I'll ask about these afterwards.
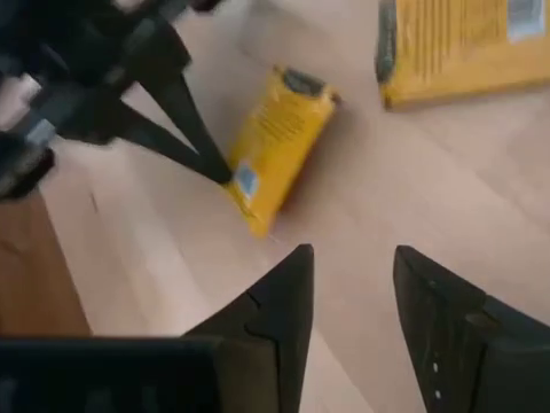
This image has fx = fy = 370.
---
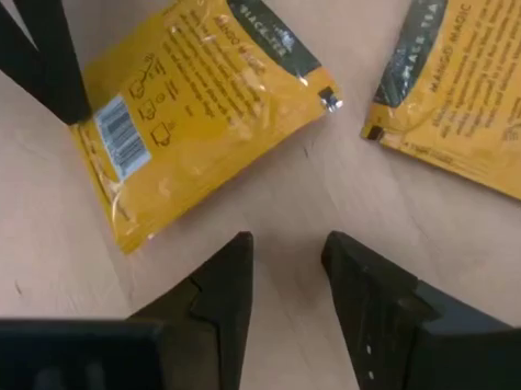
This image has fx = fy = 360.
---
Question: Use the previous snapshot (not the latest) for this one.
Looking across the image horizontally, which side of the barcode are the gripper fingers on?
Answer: left

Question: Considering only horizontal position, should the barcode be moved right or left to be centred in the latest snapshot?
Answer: right

